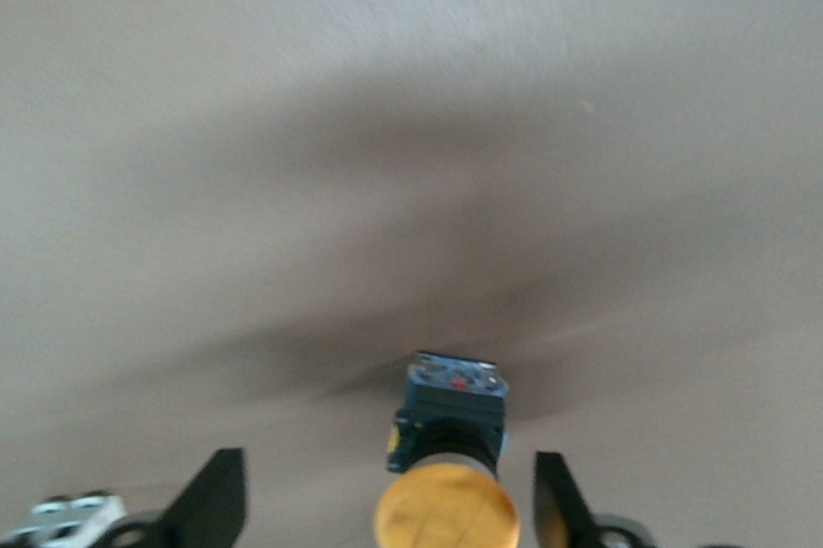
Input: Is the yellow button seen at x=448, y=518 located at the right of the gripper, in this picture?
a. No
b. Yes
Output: b
